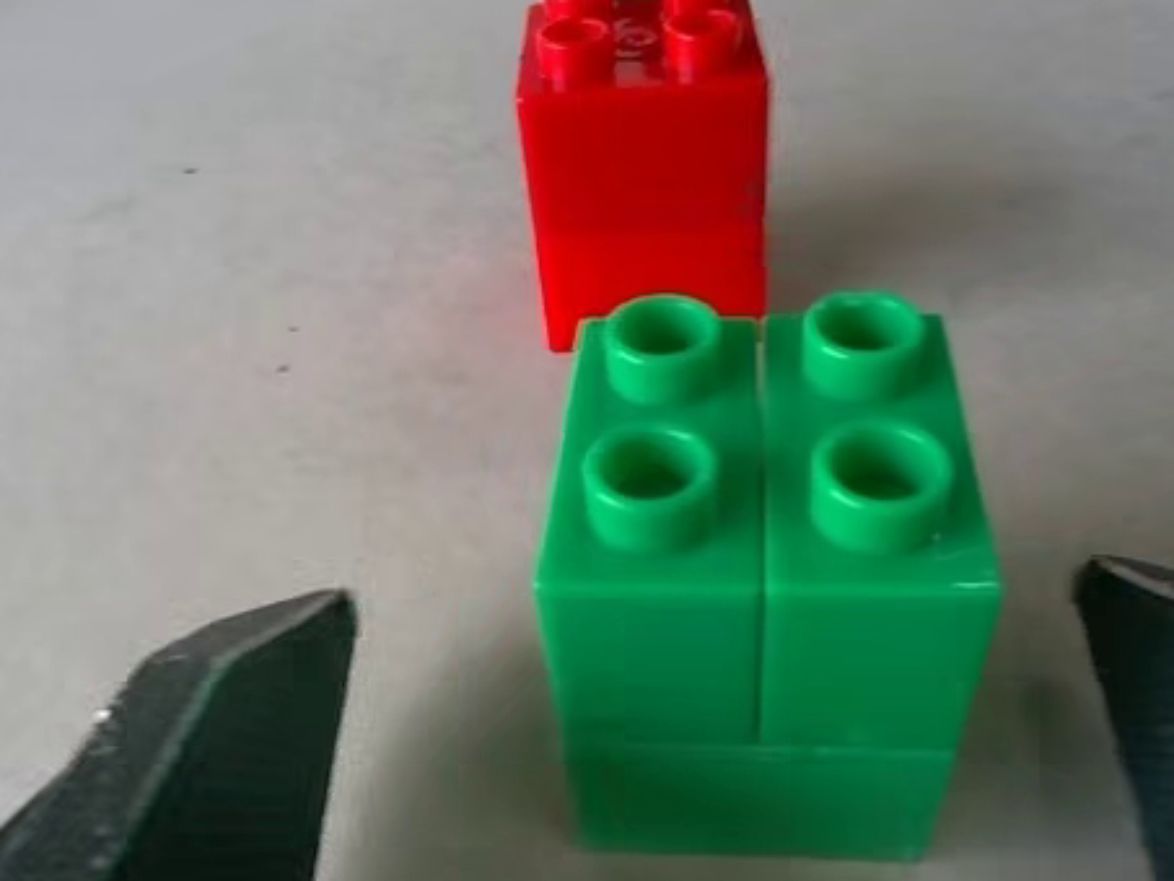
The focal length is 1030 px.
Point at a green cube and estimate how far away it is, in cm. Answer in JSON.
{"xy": [651, 563], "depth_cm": 7.4}
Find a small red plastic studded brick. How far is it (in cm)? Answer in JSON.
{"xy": [644, 89], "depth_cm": 12.3}
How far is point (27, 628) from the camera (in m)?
0.118
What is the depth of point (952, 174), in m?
0.170
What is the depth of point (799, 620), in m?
0.073
